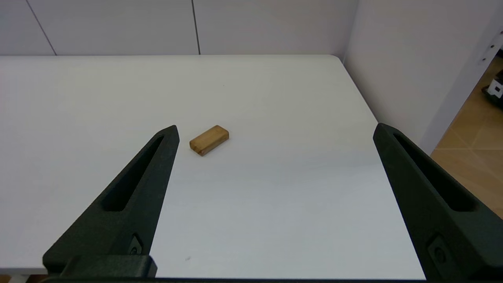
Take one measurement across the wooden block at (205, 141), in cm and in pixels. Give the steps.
Actual size ~ 6.1 cm
Endpoints: (193, 150), (224, 129)
Apparent size = sqrt((224 - 193)**2 + (150 - 129)**2) = 37 px
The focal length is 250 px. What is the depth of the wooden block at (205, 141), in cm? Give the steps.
Depth = focal length * actual size / apparent size = 250 * 6.1 / 37 = 41.2 cm
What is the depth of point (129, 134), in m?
0.427
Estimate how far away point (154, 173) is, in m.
0.093
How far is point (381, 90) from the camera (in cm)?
49.4
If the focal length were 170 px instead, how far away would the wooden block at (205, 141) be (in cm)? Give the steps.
Depth = focal length * actual size / apparent size = 170 * 6.1 / 37 = 28.0 cm
